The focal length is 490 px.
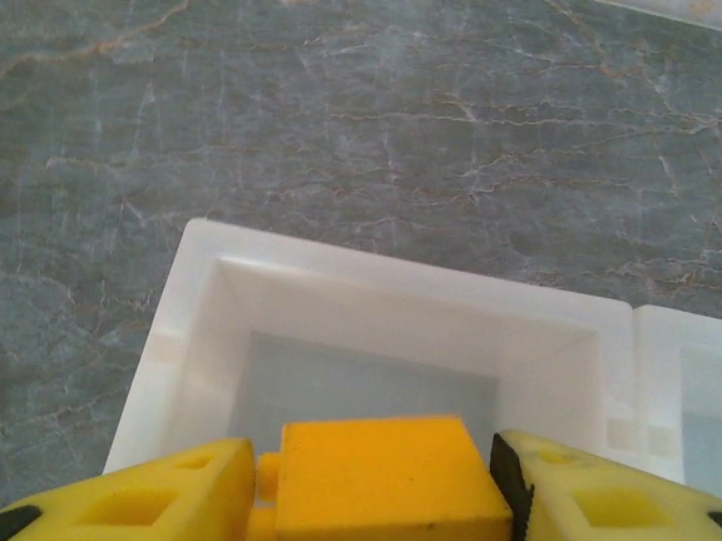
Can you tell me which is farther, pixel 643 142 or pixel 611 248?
pixel 643 142

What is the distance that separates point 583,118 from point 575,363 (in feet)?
0.55

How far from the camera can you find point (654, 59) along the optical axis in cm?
27.1

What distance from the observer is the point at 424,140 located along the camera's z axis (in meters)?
0.24

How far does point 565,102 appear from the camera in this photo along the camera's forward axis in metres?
0.25

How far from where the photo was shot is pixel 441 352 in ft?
0.55

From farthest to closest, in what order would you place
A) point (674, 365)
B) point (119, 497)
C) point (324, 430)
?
point (674, 365)
point (324, 430)
point (119, 497)

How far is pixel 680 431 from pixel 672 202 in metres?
0.16

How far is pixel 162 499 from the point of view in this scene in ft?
0.23

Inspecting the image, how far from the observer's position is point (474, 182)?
0.23m

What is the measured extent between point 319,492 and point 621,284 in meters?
0.19

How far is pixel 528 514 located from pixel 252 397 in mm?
131

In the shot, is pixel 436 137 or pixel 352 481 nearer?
pixel 352 481

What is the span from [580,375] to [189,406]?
4.04 inches

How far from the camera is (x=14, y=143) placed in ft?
0.72

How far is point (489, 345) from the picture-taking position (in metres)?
0.15

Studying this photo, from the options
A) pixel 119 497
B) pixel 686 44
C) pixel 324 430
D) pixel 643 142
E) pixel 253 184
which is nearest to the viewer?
pixel 119 497

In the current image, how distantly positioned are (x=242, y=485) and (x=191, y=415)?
1.83 inches

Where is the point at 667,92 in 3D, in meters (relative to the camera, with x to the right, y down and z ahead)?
(0.164, -0.096, 0.263)

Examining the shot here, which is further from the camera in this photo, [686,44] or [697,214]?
[686,44]

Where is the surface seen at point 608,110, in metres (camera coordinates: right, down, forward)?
(0.128, -0.083, 0.254)

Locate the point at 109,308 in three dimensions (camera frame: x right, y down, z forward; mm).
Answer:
(-101, 15, 196)

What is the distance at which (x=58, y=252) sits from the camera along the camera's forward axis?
0.667 ft
